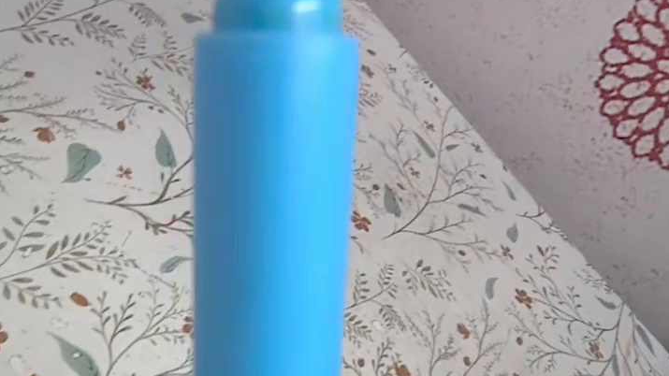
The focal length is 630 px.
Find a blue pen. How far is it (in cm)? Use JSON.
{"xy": [272, 59], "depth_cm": 5.1}
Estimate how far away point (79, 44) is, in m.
0.427
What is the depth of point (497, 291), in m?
0.508
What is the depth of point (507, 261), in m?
0.540
